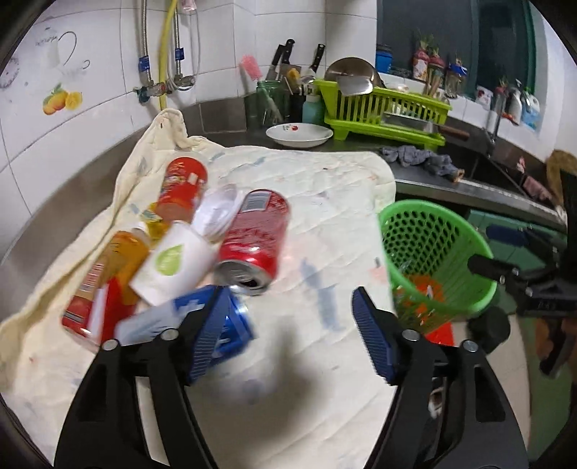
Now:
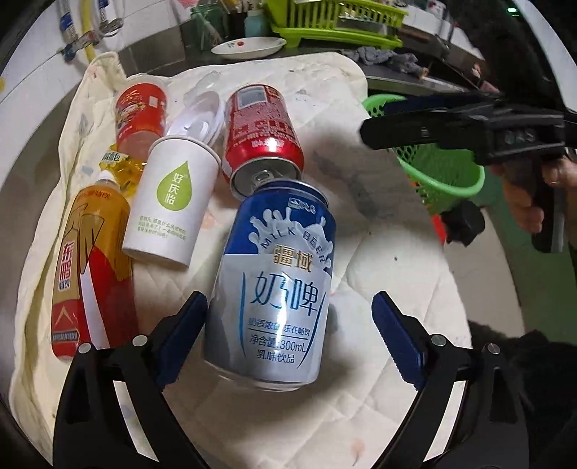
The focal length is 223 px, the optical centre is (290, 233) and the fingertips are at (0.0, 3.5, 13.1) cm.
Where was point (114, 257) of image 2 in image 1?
[126, 288]
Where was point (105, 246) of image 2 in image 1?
[122, 278]
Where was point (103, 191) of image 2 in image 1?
[134, 239]
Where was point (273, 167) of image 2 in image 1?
[248, 269]
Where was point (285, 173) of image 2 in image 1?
[258, 276]
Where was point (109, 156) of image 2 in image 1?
[147, 213]
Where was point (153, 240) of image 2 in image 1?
[148, 290]
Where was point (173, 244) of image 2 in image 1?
[159, 297]
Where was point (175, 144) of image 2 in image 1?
[181, 229]
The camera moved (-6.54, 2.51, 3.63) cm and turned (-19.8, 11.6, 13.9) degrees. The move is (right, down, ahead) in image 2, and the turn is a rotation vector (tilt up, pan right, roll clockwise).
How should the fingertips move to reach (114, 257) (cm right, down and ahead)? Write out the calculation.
Match in image 1: (126, 288)
Lens distortion: too large to triangulate
Depth by eye ~ 12.0 cm
Right of the camera ~ -12.4 cm
Down from the camera ~ 1.7 cm
Offset = (right, down, depth) - fingertips = (-12.4, 1.7, 12.0) - (0.0, 3.5, 13.1) = (-12.4, -1.8, -1.1) cm
Between the fingers? no
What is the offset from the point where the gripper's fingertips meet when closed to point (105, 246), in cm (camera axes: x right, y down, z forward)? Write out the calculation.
Match in image 1: (122, 278)
Lens distortion: too large to triangulate
Depth by eye ~ 11.5 cm
Right of the camera ~ -12.8 cm
Down from the camera ~ 0.9 cm
Offset = (right, down, depth) - fingertips = (-12.8, 0.9, 11.5) - (0.0, 3.5, 13.1) = (-12.8, -2.6, -1.6) cm
Between the fingers? no
